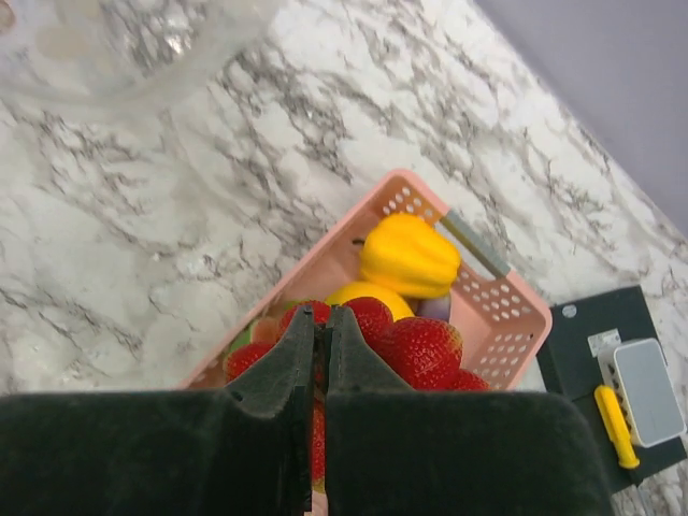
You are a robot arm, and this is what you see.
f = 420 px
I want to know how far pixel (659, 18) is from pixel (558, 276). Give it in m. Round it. 0.30
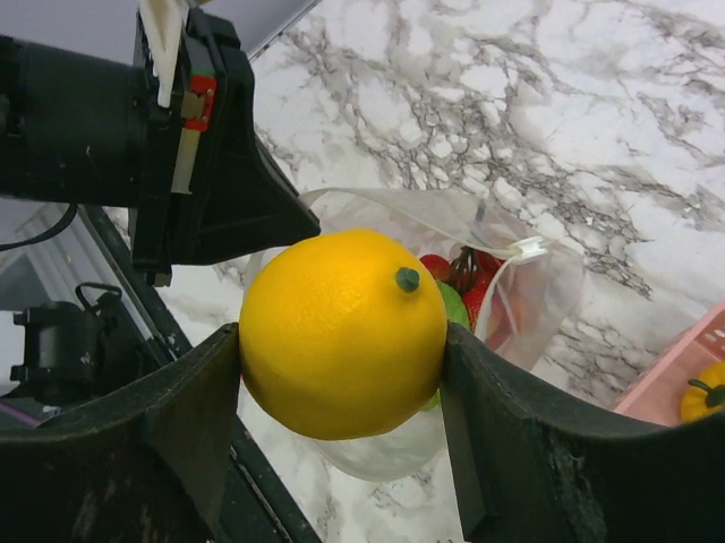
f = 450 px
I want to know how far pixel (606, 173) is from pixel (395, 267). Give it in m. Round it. 0.41
